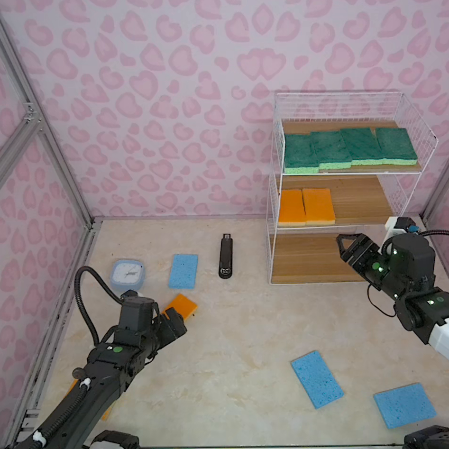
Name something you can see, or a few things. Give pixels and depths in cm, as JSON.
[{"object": "black stapler", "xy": [226, 257], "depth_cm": 108.2}]
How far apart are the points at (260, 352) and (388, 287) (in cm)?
40.6
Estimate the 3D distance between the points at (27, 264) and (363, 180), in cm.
93.4
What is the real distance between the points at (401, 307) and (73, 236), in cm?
103.3
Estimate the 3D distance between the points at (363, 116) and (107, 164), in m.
0.767
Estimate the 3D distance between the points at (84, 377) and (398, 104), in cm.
96.6
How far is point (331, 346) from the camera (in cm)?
93.5
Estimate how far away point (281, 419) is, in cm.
82.2
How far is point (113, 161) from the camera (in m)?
1.091
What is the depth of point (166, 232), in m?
1.195
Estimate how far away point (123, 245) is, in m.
1.165
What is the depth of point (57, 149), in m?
1.029
